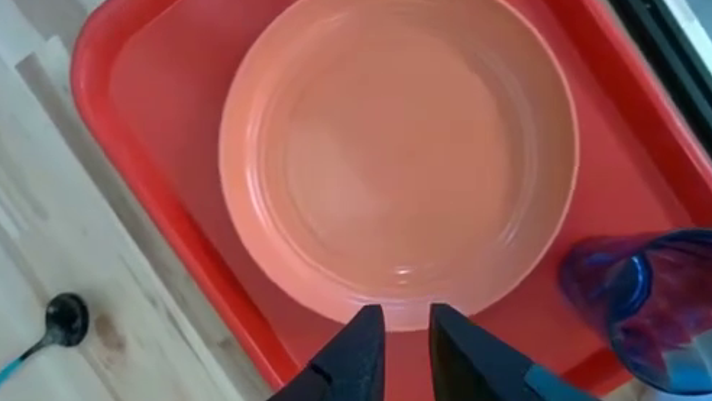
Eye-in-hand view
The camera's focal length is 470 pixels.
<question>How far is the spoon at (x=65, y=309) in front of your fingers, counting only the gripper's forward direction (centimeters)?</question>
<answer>23.1 cm</answer>
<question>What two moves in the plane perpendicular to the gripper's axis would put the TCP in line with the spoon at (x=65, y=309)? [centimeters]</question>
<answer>24.9 cm to the left, then 12.3 cm down</answer>
